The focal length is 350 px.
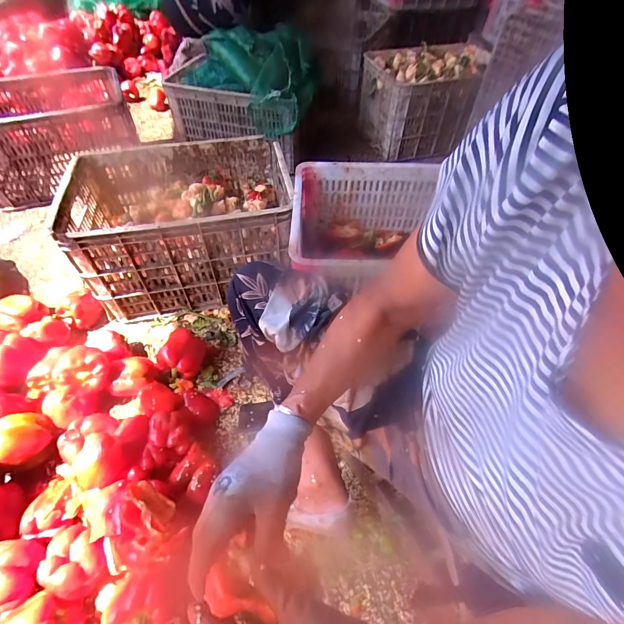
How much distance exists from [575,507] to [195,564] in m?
0.301

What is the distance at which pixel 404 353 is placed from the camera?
50.5 cm

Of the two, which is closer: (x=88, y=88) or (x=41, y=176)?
(x=41, y=176)

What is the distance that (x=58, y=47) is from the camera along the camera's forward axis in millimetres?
1590

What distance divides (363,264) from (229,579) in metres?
0.506

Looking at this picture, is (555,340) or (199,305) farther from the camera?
(199,305)

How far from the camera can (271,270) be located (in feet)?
1.778

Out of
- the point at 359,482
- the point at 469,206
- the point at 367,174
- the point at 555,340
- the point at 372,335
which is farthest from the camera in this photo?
the point at 367,174

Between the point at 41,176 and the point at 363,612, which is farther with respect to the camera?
the point at 41,176

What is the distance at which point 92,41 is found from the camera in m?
1.783

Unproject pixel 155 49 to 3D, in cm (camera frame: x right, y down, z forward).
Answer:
(-97.4, -163.2, 217.1)

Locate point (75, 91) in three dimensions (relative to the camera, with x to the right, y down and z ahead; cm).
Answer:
(-95.0, -88.8, 139.9)

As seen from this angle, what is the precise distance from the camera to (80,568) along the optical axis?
527 millimetres

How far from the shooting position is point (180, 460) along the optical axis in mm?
656

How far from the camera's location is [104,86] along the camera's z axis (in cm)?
135.6

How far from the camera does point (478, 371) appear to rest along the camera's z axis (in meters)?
0.291

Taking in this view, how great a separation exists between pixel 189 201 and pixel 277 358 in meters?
0.618

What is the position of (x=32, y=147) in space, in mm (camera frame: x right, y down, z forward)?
(-916, -540, 1140)

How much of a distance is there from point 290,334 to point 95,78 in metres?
1.450

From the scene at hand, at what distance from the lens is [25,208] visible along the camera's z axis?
4.081 feet

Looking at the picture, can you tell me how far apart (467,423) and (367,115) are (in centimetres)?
150.0

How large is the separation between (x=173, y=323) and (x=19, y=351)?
1.042 feet

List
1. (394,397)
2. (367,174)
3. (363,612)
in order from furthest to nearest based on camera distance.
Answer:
(367,174) → (363,612) → (394,397)
